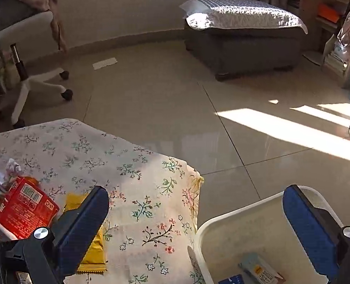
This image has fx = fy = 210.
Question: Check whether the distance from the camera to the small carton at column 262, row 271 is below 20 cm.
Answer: No

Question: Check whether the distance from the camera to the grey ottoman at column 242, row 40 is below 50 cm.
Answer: No

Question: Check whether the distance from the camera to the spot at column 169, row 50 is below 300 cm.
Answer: Yes

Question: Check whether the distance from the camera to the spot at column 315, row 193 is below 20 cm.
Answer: No

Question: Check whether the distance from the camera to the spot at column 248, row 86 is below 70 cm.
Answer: No

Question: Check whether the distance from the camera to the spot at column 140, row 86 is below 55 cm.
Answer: No

